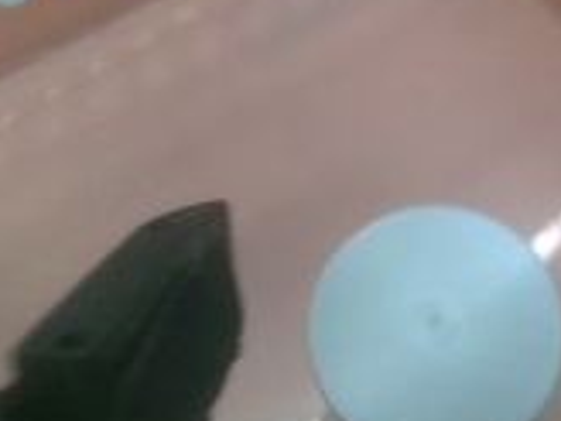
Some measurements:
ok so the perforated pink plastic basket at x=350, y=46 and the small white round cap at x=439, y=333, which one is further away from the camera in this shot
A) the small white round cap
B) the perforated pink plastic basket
B
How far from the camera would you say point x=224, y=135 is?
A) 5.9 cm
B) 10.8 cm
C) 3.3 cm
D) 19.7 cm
D
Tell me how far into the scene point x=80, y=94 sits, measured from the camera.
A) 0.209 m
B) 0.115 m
A
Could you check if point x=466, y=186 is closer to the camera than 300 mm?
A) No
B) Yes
B
